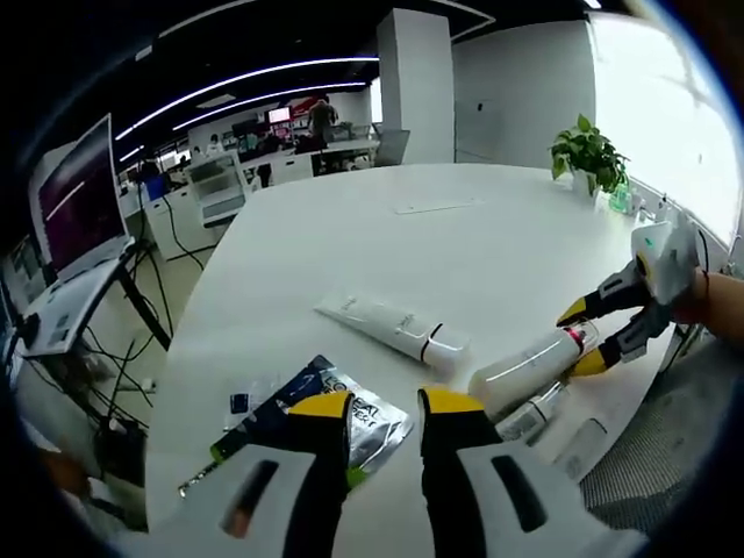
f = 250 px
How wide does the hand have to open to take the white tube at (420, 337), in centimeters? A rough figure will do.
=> 4
